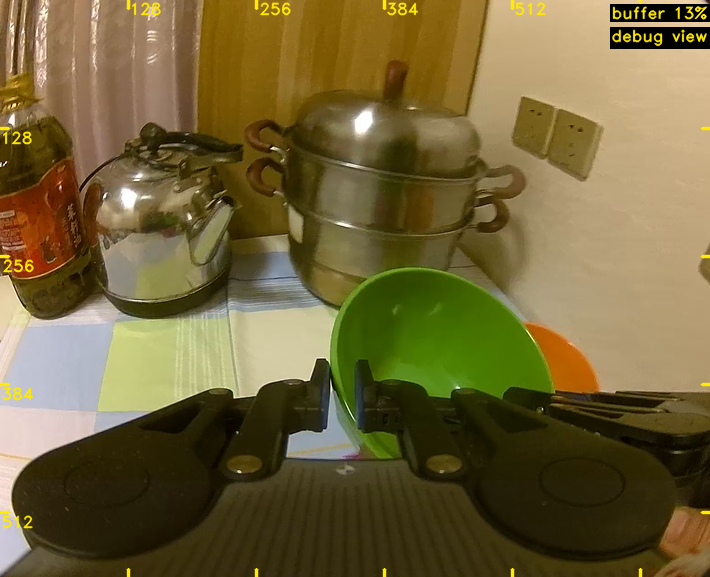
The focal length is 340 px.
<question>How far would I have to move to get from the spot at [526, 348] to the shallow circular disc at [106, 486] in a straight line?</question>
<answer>230 mm</answer>
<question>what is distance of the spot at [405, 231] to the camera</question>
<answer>402 mm</answer>
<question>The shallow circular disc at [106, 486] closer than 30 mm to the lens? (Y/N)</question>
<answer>N</answer>
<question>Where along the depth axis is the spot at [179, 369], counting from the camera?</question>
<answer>373 mm</answer>
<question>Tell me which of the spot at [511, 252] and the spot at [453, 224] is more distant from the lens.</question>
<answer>the spot at [511, 252]</answer>
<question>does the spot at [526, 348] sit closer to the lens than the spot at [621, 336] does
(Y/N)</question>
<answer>Y</answer>
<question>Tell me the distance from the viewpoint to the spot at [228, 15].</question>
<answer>366 mm</answer>
